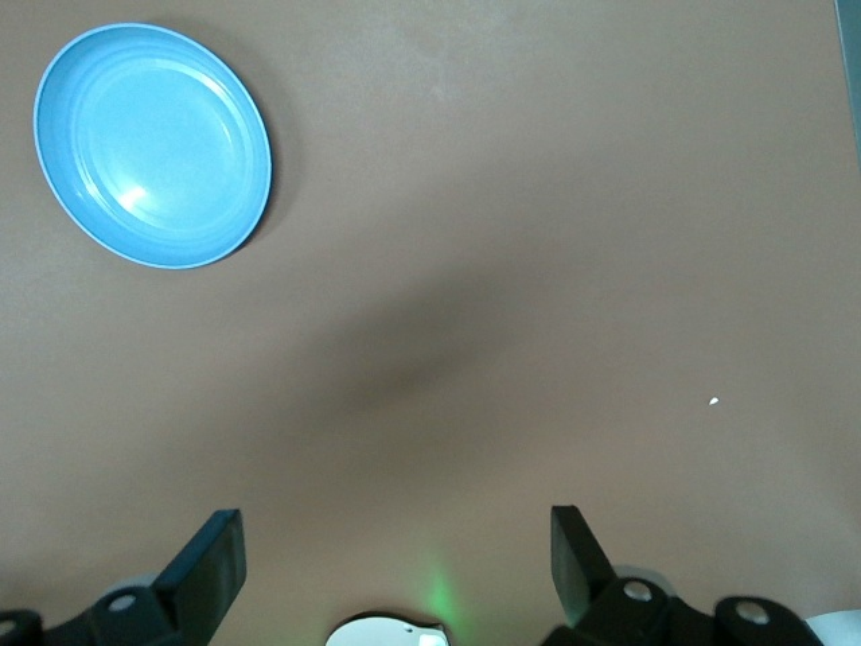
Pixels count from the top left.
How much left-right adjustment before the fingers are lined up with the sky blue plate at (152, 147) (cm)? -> 23.2 cm to the left, approximately.
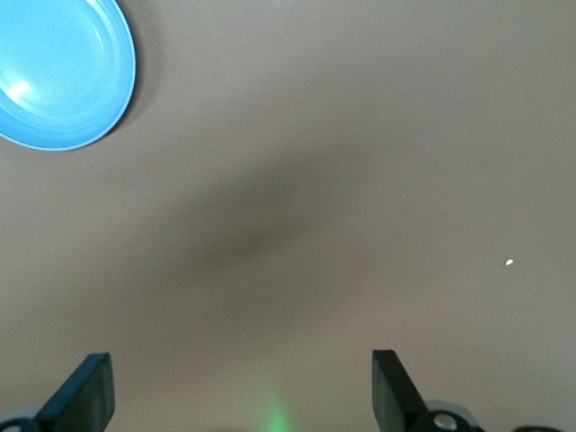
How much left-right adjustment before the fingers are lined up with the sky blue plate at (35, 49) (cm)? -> 23.3 cm to the left, approximately.
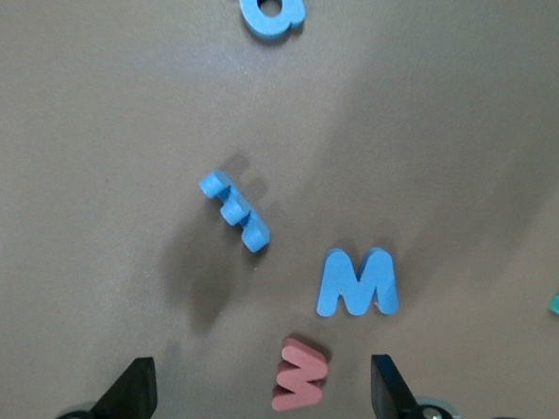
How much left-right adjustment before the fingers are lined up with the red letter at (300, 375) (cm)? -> 1.7 cm to the right, approximately.
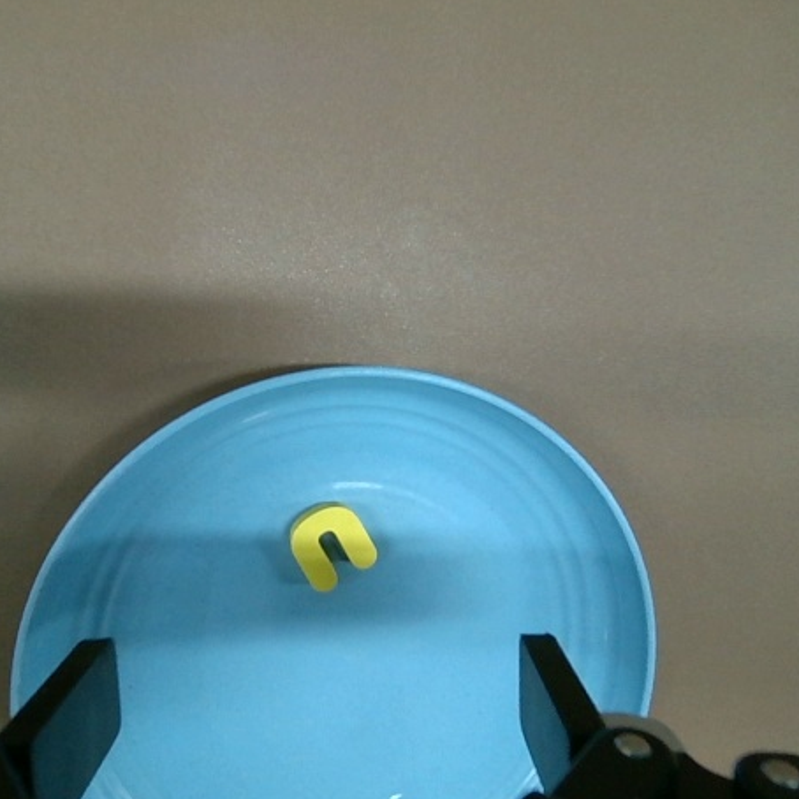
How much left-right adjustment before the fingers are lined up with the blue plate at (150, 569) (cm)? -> 5.4 cm to the left, approximately.
